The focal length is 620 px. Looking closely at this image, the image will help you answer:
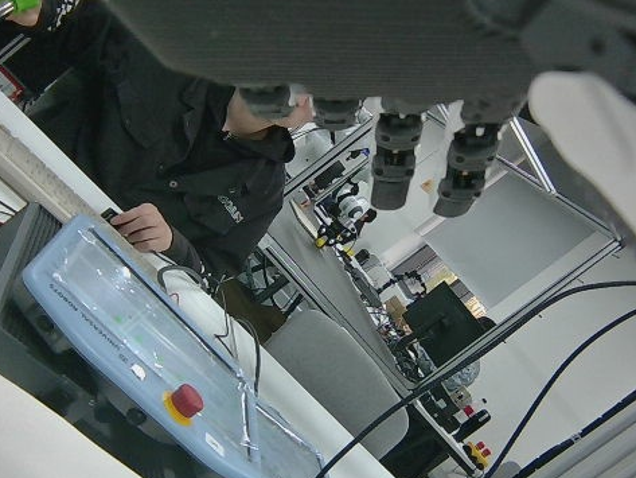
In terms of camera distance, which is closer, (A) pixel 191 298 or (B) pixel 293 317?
(A) pixel 191 298

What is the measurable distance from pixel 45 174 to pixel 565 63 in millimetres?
902

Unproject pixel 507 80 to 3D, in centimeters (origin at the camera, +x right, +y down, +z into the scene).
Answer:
(2.8, -2.3, 9.1)

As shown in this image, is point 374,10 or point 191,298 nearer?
point 374,10

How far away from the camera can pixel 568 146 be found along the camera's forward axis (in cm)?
8.2

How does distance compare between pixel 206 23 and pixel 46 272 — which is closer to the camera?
pixel 206 23

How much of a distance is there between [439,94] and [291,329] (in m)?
1.330

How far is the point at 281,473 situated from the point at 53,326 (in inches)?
17.97

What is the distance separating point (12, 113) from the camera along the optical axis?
0.971 m

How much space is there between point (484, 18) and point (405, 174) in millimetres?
158

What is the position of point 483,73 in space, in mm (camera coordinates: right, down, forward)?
(24, -24, 89)

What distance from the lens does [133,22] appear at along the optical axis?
8.4cm

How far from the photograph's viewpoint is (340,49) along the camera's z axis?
8.6cm

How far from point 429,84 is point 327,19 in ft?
0.065

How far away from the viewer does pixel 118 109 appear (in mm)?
1095

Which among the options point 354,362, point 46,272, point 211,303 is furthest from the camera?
point 354,362

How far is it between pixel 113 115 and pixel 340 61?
1089 millimetres

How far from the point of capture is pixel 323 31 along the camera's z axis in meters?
0.083

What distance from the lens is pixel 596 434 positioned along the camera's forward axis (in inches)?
21.20

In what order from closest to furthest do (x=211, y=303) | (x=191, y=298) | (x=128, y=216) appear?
1. (x=128, y=216)
2. (x=191, y=298)
3. (x=211, y=303)

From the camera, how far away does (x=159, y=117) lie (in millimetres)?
1118

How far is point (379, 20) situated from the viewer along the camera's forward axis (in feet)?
0.265

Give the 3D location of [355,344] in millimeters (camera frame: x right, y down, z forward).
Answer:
(92, 255, 1506)
